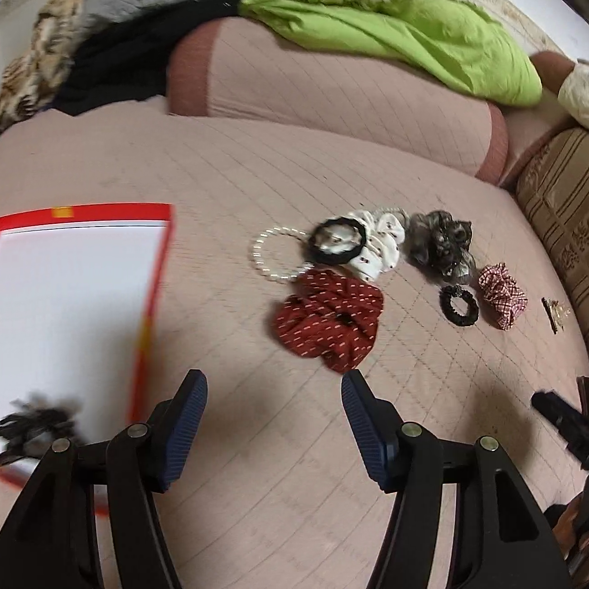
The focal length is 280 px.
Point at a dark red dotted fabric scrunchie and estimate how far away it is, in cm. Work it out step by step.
Location: (331, 321)
Endpoints: (287, 299), (374, 337)
Size in pixels = √((374 - 287)² + (337 - 299)²) = 95 px
Actual size ≈ 7.6 cm
Depth = focal length · actual size / size in pixels = 280 · 7.6 / 95 = 22.4 cm
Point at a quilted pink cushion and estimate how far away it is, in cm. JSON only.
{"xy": [233, 68], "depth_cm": 37.2}
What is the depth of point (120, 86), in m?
0.396
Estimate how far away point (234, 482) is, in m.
0.160
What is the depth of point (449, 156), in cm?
46.9
